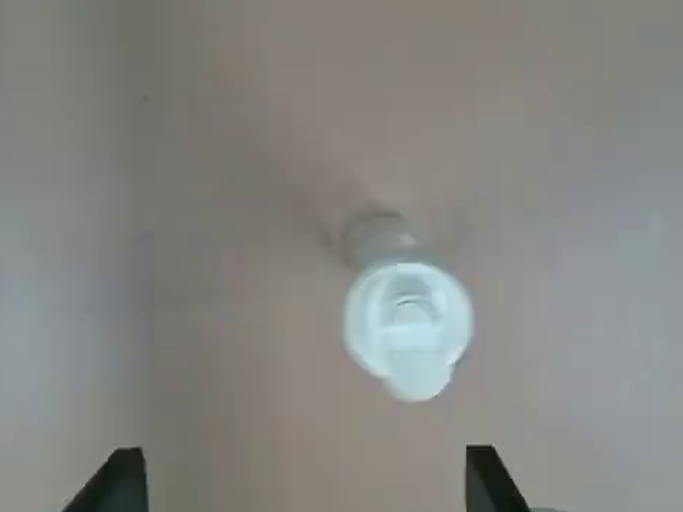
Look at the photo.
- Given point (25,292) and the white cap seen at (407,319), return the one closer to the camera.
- The white cap seen at (407,319)
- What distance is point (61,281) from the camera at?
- 498 millimetres
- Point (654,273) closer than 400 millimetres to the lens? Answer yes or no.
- No
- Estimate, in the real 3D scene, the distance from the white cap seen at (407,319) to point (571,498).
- 390 millimetres
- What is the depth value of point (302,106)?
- 466 millimetres
